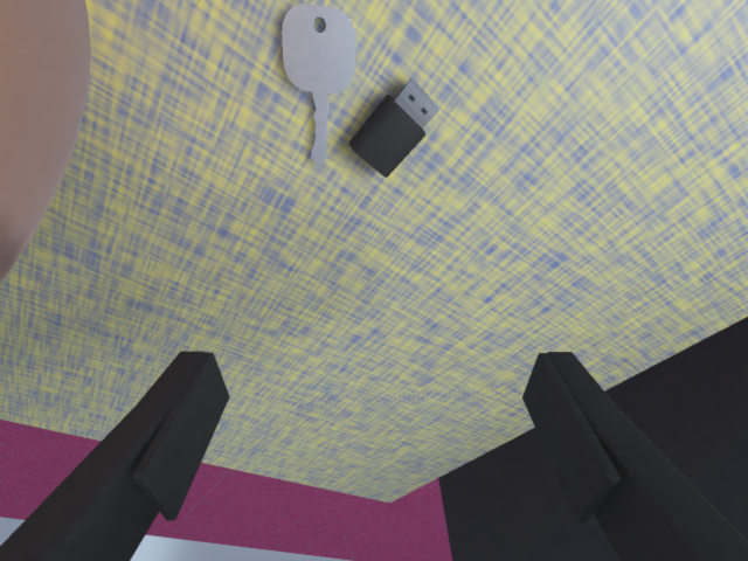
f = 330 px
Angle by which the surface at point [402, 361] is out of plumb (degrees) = 90 degrees
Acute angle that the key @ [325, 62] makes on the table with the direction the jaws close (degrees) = 83 degrees
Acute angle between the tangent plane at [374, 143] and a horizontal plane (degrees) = 2 degrees
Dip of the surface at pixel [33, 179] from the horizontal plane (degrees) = 76 degrees
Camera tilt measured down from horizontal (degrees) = 51 degrees
